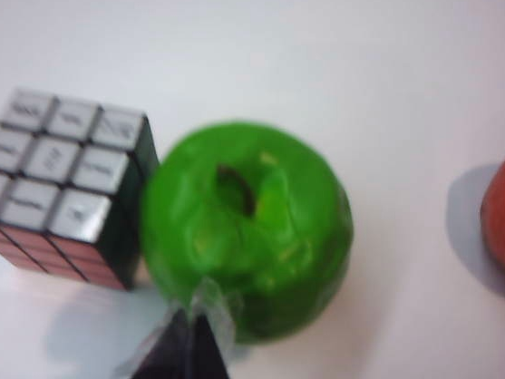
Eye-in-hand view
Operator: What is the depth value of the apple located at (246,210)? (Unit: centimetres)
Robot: 13.5
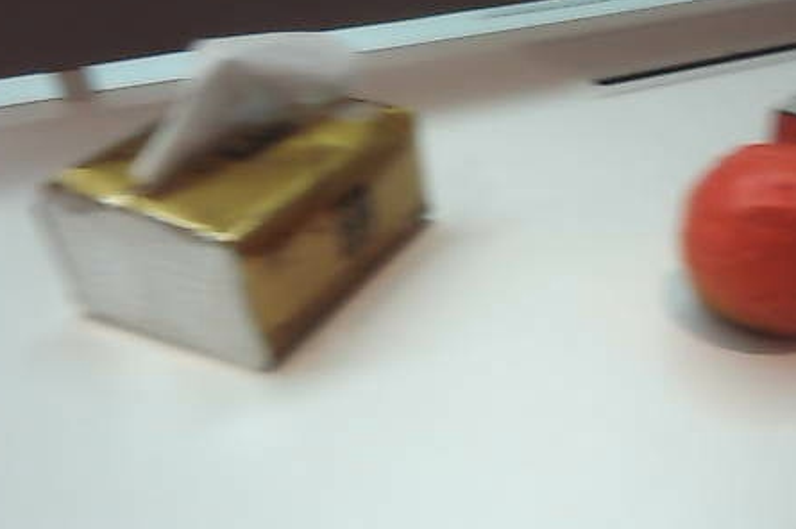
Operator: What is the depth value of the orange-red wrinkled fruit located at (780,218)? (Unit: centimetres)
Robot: 28.9
